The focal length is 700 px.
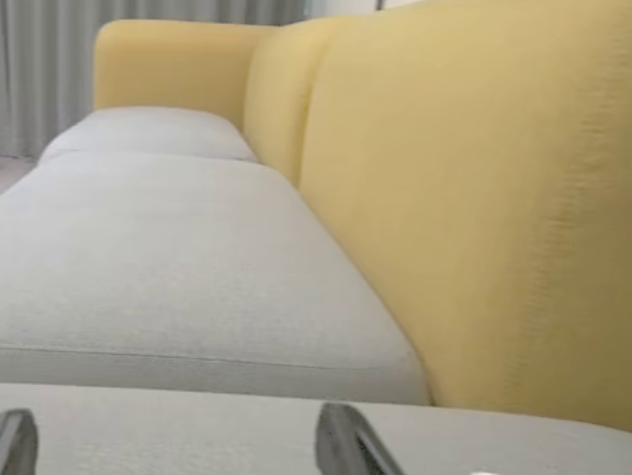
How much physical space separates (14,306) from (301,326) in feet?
0.892

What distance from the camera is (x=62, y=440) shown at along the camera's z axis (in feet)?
1.138

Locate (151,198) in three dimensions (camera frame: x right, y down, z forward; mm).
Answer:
(-244, -61, 1042)

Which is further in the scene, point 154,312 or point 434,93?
point 434,93

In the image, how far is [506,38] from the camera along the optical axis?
73.0cm

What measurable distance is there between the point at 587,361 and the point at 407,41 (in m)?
0.564

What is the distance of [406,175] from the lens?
90.7 cm

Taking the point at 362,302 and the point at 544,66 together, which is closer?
the point at 544,66

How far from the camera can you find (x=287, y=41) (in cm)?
209.1

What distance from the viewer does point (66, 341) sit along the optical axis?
1.921ft

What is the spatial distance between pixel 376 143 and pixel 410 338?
380 mm

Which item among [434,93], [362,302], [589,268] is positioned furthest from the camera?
[434,93]

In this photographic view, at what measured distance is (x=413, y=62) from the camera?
0.974 meters

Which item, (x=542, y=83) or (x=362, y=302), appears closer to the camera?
(x=542, y=83)

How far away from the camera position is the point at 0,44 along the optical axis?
3.420 meters

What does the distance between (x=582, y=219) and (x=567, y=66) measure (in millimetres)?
119

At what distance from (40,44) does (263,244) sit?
3.037m

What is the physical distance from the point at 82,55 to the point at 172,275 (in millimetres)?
3119

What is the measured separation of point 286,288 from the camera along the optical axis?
753mm

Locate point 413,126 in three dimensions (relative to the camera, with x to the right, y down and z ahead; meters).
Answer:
(0.110, -0.128, 0.914)

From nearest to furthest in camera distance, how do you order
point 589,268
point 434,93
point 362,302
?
point 589,268 < point 362,302 < point 434,93

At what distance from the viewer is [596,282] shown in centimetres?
59.8

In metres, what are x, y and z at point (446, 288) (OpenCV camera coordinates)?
(0.125, 0.052, 0.722)
